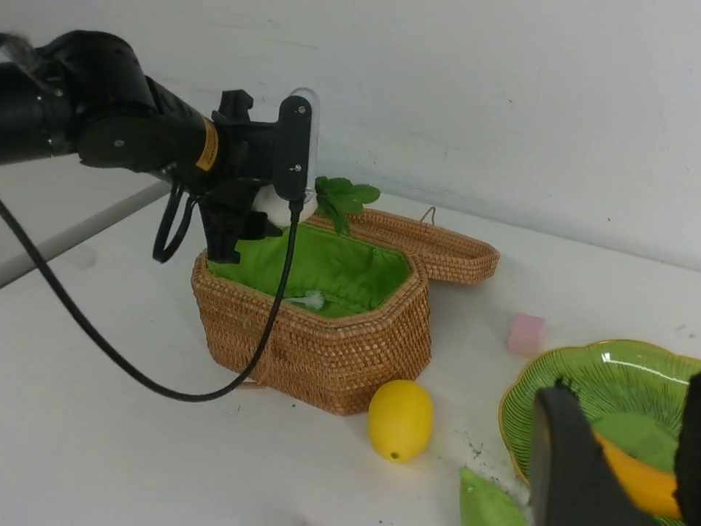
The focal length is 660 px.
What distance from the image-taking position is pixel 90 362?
2.771 feet

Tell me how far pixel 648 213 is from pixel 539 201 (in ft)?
0.50

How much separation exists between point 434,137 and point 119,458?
62.9cm

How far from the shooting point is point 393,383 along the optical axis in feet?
2.18

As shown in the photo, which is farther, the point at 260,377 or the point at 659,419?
the point at 260,377

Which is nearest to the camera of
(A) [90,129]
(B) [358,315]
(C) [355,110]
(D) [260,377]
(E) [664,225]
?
(A) [90,129]

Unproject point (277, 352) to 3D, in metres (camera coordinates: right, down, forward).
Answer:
(-0.078, 0.095, 0.704)

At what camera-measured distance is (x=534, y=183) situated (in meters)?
0.96

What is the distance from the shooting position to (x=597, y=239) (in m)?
0.94

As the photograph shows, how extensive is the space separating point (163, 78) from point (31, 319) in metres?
0.59

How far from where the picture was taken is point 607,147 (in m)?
0.86

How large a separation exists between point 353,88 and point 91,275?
497mm

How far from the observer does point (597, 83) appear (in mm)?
822

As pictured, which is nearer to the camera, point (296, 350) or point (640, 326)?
point (296, 350)

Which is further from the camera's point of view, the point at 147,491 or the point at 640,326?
the point at 640,326

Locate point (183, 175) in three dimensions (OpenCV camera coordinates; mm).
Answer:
(-120, -63, 482)

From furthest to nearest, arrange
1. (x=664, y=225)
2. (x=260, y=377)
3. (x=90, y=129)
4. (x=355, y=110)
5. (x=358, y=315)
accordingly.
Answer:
(x=355, y=110) → (x=664, y=225) → (x=260, y=377) → (x=358, y=315) → (x=90, y=129)

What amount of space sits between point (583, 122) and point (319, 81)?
0.43 metres

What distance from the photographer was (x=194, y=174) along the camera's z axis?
0.49m

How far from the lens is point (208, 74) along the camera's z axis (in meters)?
1.24

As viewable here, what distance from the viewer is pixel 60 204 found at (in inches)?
46.61

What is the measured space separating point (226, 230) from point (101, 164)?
147mm

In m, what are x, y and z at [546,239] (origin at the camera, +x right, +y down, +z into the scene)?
(0.287, -0.034, 0.964)
